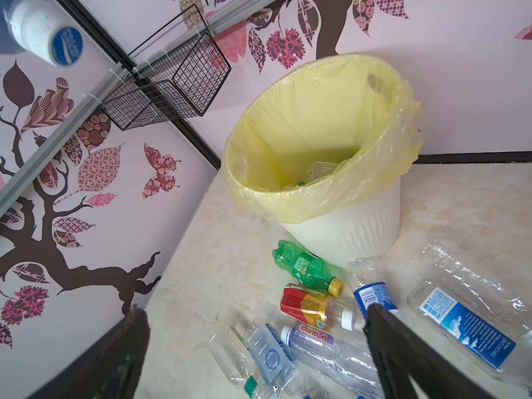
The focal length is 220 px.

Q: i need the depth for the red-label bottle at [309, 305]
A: Roughly 425 millimetres.
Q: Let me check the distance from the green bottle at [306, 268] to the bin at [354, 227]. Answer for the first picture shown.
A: Roughly 158 millimetres.
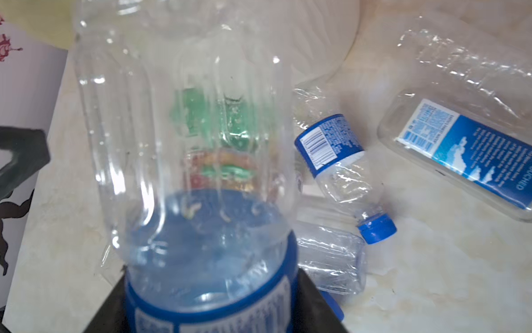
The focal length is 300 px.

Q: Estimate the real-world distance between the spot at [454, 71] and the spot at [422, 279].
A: Roughly 187 millimetres.
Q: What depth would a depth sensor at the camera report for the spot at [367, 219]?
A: Roughly 311 millimetres.
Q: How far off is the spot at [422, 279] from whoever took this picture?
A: Roughly 321 millimetres.
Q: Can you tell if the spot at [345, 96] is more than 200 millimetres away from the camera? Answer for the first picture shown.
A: Yes.
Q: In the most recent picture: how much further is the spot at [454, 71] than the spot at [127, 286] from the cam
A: Roughly 247 millimetres.
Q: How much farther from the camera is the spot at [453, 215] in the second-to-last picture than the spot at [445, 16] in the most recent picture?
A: 113 millimetres.
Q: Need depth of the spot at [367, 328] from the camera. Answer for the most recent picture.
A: Roughly 335 millimetres.
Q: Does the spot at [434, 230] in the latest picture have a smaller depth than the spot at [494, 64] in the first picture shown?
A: Yes.
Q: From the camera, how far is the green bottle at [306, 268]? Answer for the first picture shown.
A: Roughly 462 millimetres.
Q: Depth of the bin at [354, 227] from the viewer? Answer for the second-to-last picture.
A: Roughly 343 millimetres.
